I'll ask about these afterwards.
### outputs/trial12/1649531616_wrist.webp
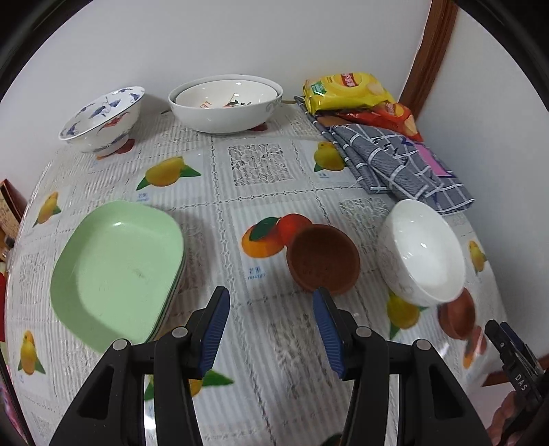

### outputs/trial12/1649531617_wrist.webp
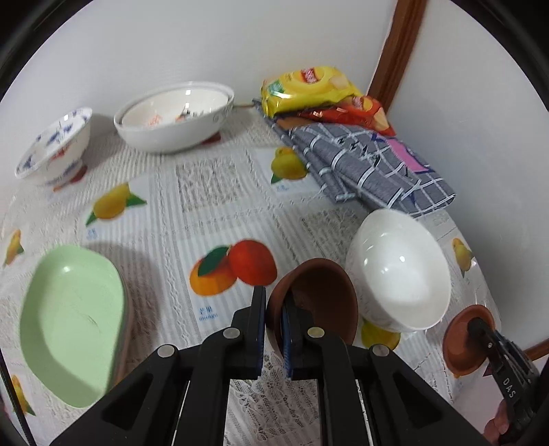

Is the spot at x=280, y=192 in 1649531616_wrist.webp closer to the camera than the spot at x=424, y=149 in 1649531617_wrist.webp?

Yes

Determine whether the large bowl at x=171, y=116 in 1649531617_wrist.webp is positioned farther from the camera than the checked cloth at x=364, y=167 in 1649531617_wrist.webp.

Yes

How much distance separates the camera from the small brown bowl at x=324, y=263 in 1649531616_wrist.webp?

7.7 in

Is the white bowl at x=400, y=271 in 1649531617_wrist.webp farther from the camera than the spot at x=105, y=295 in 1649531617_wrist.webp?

Yes

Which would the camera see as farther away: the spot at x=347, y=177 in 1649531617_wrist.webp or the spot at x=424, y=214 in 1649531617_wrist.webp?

The spot at x=424, y=214 in 1649531617_wrist.webp

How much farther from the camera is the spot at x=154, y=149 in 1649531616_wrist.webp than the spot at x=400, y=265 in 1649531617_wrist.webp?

3.0 in

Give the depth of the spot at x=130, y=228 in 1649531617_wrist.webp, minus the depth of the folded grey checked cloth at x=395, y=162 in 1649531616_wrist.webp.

-1.4 in

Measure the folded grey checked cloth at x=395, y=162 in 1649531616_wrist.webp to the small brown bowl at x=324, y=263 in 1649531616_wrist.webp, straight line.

6.9 in

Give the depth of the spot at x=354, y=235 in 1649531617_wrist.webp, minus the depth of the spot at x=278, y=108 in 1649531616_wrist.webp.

-6.0 in

